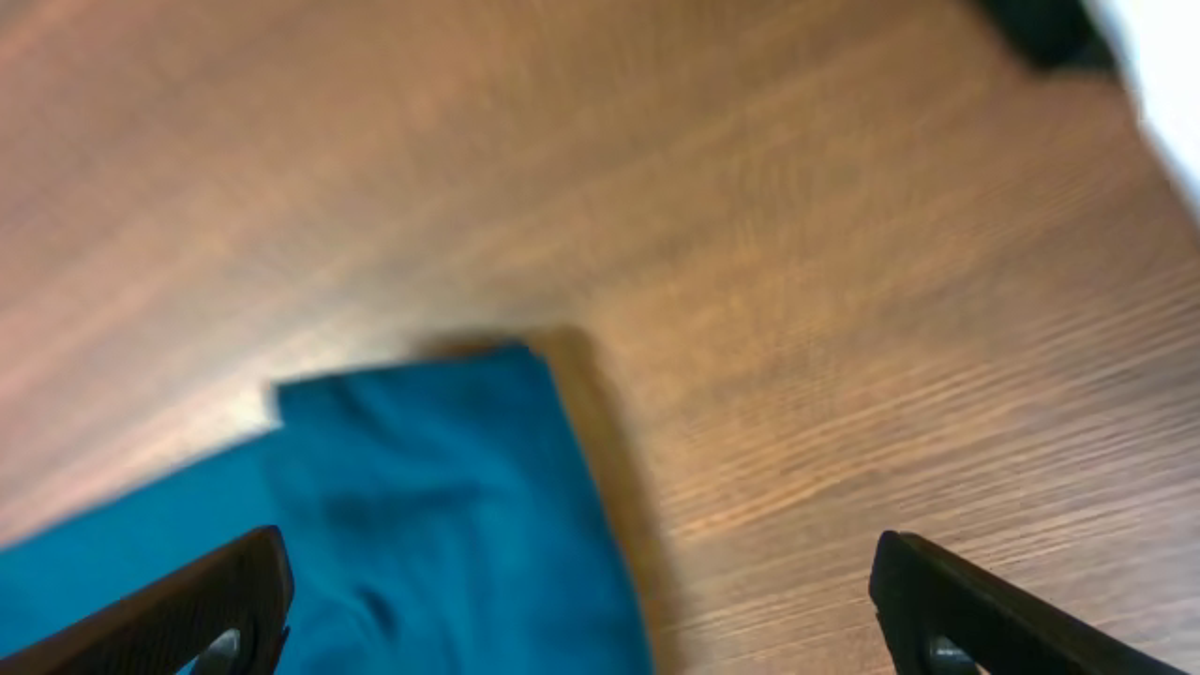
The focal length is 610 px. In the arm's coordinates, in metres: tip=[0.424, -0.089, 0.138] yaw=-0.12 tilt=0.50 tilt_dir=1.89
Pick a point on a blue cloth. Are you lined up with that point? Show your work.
Blue cloth: at (419, 480)
Going straight down, the gripper lands at: (680, 435)
Offset right in the picture ≈ -0.107 m
Offset up in the picture ≈ -0.022 m
Picture right, in the arm's axes = (cos(yaw), sin(yaw)) = (cos(-0.12), sin(-0.12)) = (0.993, -0.120)
Picture up, in the arm's axes = (-sin(yaw), cos(yaw)) = (0.120, 0.993)
Move = offset right * picture right + offset up * picture up = -0.107 * (0.993, -0.120) + (-0.022) * (0.120, 0.993) = (-0.109, -0.009) m
New position = tip + move = (0.424, -0.089) + (-0.109, -0.009) = (0.315, -0.098) m
Distance to move = sqrt((-0.109)^2 + (-0.009)^2) = 0.109 m
Lined up (within 0.02 m)? 0.109 >= 0.02, so no
